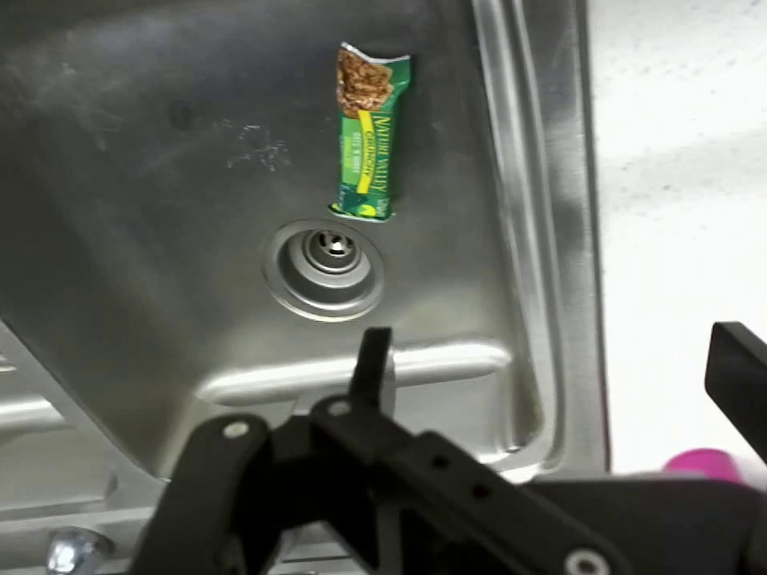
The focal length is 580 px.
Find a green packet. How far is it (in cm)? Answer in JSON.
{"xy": [373, 78], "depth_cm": 40.4}
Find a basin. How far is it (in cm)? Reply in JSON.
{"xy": [138, 244], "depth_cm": 51.7}
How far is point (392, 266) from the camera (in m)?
0.528
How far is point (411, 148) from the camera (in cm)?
45.3
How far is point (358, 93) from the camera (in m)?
0.409
